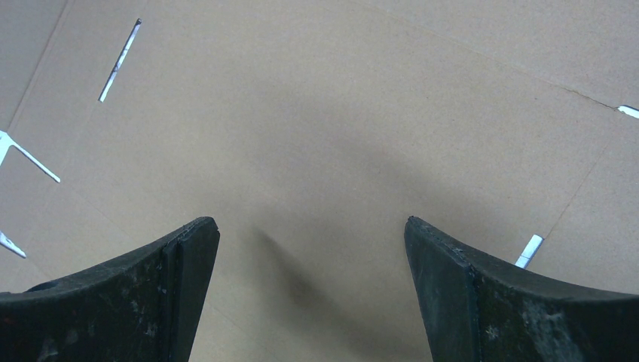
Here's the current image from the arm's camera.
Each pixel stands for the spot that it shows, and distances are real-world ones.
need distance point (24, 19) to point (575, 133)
That's roughly 354 mm.
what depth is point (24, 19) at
238 mm, roughly.
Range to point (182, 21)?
196 mm.
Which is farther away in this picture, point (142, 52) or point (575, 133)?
I think point (142, 52).
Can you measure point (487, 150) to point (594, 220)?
roughly 49 mm
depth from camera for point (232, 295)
Somewhere near 175 mm.
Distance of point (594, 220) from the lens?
I'd estimate 132 mm.
